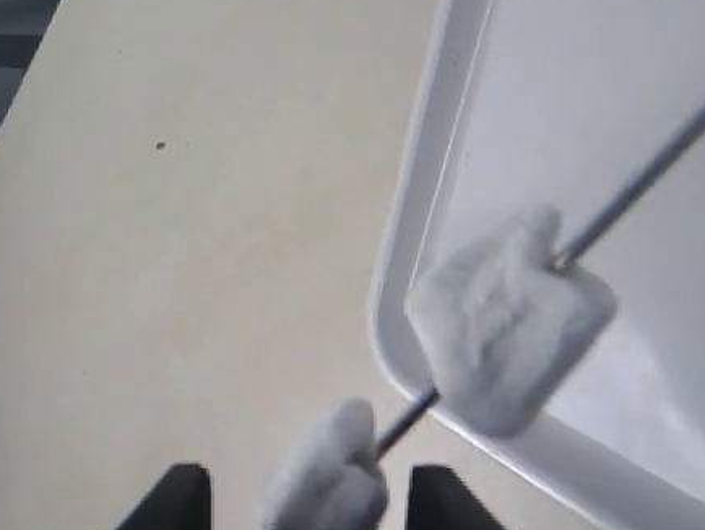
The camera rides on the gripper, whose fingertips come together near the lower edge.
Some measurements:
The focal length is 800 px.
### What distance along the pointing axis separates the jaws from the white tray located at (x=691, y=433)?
Approximately 85mm.

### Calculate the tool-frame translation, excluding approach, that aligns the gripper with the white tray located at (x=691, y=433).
101mm right / 33mm down.

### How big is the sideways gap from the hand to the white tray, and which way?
101mm right.

